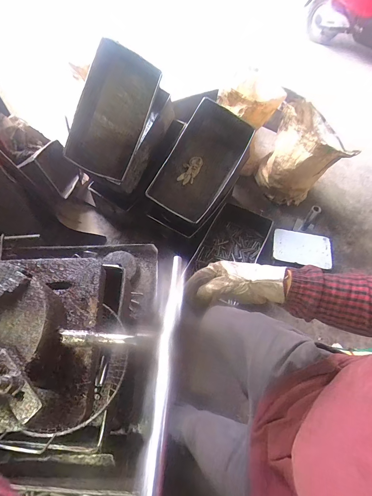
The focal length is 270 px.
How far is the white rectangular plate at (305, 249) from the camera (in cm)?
144.2
